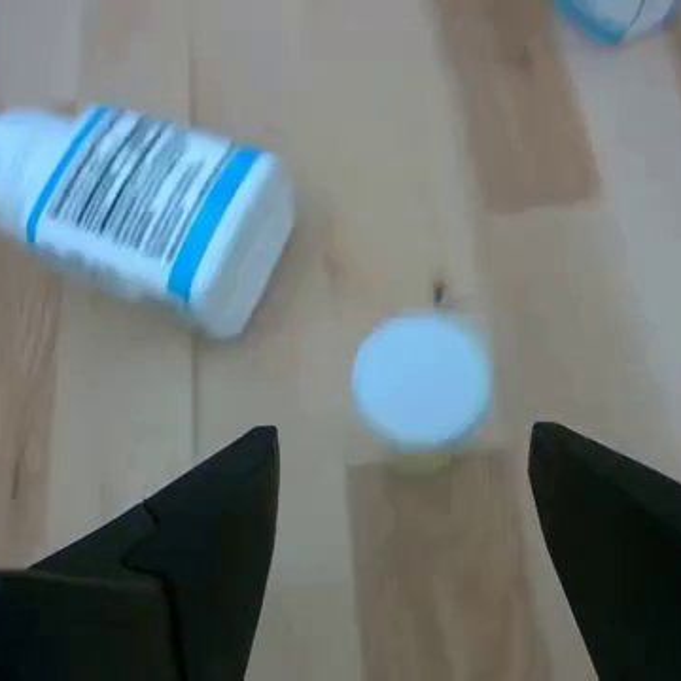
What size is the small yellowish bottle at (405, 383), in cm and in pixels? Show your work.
Physical size ≈ 2.6 cm
Opposite edges: (352, 383), (490, 383)
Size in pixels = 490 - 352 = 138 px
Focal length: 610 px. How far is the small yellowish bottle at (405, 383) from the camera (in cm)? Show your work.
Distance from the camera = focal length * physical size / size in pixels = 610 * 2.6 / 138 = 11.5 cm
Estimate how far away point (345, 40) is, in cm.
22.5
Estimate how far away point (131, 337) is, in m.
0.19
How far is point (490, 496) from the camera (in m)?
0.17
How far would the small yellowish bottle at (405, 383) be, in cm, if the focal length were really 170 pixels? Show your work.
Distance from the camera = focal length * physical size / size in pixels = 170 * 2.6 / 138 = 3.2 cm
